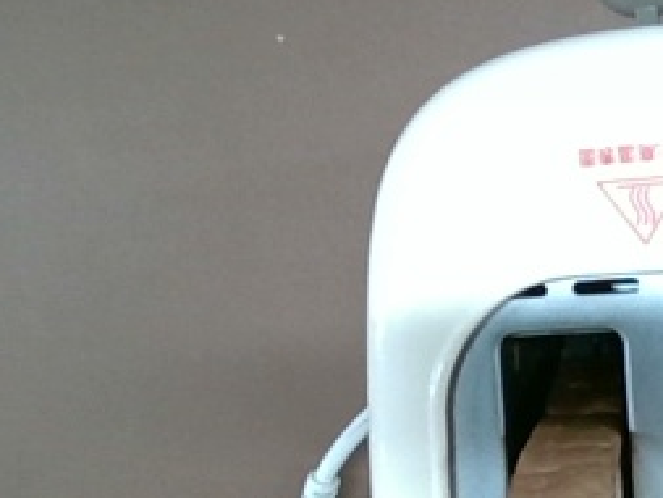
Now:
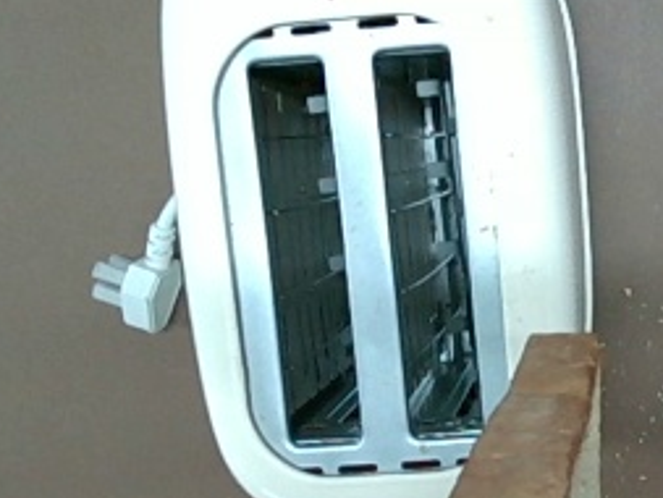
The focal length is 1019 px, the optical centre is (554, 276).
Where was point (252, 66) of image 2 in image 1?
[508, 338]
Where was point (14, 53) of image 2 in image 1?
[148, 243]
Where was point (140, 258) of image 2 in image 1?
out of view
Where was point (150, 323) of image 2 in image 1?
out of view
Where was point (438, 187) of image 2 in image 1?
out of view
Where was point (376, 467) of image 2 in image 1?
out of view
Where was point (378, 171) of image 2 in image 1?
out of view
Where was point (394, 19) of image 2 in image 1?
out of view
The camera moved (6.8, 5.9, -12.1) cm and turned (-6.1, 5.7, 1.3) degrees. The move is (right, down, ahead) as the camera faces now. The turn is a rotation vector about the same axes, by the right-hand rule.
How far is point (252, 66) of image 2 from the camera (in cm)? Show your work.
Match in image 1: (508, 338)
Lens distortion: small
Corrected for the turn = (508, 338) rotated by (6.1, -5.7, -1.3) degrees = (406, 232)
Disparity in y = 232 - 66 = 166 px
Pixels from centre = 232 - 276 = -44 px
Depth = (focal length * move down - pixels from centre * move ahead) / disparity = (1019 * 5.9 - (-44) * (-12.1)) / 166 = (6012.1 - 532.4) / 166 = 5479.7 / 166 = 33.0 cm
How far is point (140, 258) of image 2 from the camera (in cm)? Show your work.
Match in image 1: out of view, so can't triangulate
Estimated depth ≈ 49.9 cm
